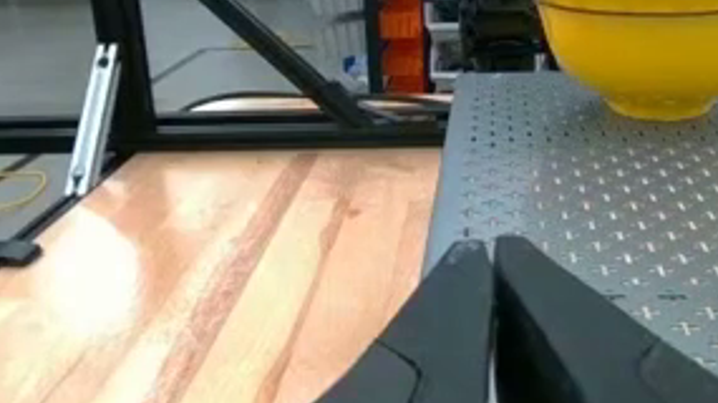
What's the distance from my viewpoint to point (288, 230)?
24.7 inches.
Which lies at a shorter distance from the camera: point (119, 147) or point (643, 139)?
Point (643, 139).
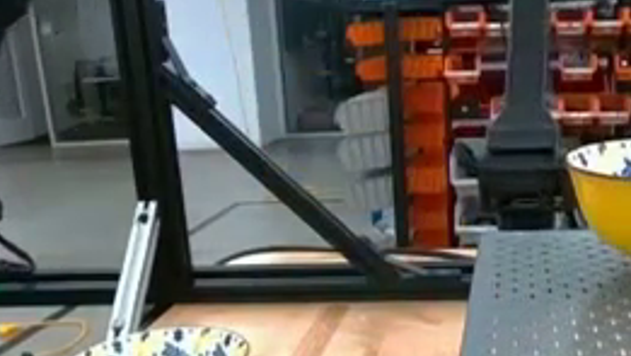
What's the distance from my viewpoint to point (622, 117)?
96.0 inches.
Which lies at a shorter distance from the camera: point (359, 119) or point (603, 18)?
Point (603, 18).
